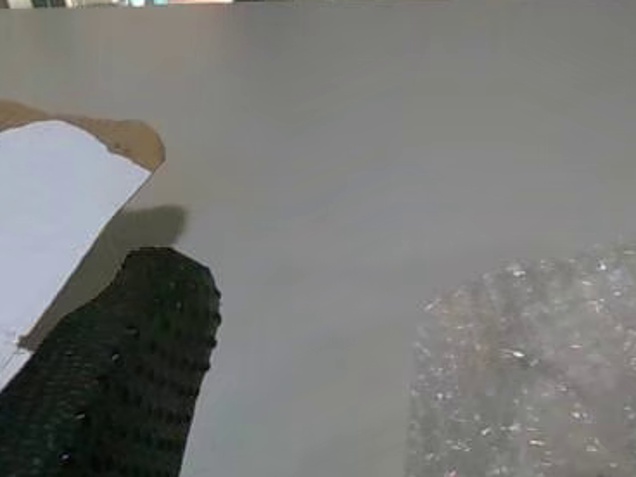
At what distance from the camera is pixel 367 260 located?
24.1 cm

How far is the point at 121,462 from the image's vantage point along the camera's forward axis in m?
0.072

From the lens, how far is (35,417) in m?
0.065

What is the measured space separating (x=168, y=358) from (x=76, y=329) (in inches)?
0.44

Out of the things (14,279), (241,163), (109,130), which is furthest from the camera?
(241,163)

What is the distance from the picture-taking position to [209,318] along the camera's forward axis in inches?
3.93

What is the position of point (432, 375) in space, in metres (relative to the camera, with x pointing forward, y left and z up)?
(0.153, -0.026, -0.030)

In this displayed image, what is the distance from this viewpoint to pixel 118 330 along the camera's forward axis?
0.250 ft

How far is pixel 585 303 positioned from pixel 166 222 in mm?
180

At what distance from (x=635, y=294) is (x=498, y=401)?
44 millimetres

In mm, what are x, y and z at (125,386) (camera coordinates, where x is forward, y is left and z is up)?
(73, 19, -15)

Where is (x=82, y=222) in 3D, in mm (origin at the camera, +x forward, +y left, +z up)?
(228, 74, 5)

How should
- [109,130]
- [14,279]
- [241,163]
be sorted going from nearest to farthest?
[14,279]
[109,130]
[241,163]

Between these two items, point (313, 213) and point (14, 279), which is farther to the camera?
point (313, 213)

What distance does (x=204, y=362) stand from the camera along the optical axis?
0.097 m

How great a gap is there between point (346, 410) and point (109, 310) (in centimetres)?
11.3

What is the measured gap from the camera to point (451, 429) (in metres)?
0.137

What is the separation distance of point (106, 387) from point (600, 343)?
10.5 centimetres

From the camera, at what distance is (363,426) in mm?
177

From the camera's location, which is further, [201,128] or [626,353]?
[201,128]

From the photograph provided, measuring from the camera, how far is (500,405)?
0.442 feet

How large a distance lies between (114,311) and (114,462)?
0.017 m

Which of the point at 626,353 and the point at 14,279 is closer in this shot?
the point at 626,353
